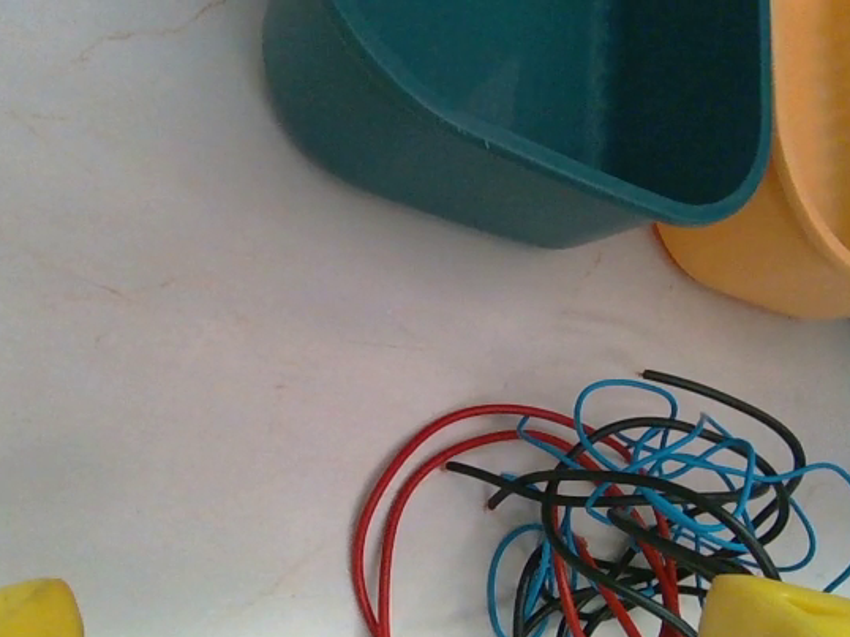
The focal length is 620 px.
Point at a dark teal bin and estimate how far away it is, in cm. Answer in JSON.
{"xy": [544, 122], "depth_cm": 23.9}
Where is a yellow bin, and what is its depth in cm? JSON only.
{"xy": [800, 253], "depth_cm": 21.8}
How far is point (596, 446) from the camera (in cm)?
23.1
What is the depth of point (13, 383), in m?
0.15
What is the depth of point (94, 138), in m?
0.17
